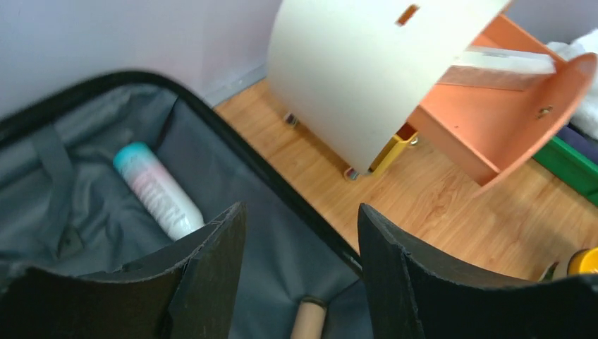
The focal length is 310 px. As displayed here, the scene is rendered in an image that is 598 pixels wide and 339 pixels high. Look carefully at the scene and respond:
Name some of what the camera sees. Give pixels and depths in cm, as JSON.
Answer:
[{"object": "teal cap", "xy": [131, 152], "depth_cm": 36.0}]

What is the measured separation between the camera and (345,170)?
1.503 feet

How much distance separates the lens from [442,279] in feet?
0.200

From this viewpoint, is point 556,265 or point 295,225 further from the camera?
point 556,265

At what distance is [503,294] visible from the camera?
43 millimetres

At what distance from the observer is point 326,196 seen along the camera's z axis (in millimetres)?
438

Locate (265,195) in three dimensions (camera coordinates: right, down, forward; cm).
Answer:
(-4.2, 2.5, 32.9)

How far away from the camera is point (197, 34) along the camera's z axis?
1.246 feet

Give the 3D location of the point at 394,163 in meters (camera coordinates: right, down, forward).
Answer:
(0.142, -0.014, 0.481)

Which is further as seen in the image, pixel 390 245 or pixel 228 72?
pixel 228 72

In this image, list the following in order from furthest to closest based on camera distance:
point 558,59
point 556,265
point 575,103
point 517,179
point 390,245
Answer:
point 517,179, point 556,265, point 558,59, point 575,103, point 390,245

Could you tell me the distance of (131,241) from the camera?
34.5cm

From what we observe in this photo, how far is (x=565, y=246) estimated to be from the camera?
0.468 meters

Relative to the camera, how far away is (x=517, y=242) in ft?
1.501

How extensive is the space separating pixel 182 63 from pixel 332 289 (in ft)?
1.116

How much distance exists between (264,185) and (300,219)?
0.052m

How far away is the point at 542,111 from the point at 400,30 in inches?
5.99

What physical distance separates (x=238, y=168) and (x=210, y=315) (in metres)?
0.249
